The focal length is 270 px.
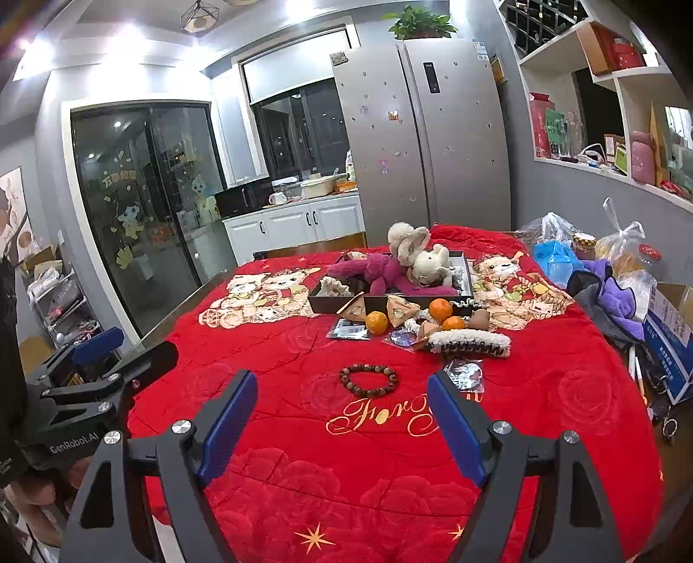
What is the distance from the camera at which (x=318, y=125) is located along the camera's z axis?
2.028 m

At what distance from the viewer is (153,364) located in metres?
0.119

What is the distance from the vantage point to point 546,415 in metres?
0.221

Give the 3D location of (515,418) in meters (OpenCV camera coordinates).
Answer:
(0.201, 0.137, 0.237)

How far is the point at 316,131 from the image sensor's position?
2.063 meters

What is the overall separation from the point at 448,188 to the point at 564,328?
1.196m

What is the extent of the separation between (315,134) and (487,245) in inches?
81.77

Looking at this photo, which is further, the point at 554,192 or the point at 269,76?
the point at 269,76

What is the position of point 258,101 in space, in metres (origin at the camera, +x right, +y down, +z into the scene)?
(-0.793, -1.885, 1.938)

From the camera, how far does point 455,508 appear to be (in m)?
0.173

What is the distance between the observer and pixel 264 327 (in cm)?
52.8

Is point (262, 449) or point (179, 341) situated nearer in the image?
point (262, 449)

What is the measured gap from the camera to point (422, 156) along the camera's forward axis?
1251 millimetres

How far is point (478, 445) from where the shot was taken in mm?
66

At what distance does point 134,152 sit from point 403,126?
1887 mm

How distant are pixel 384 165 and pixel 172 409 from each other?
1437 mm
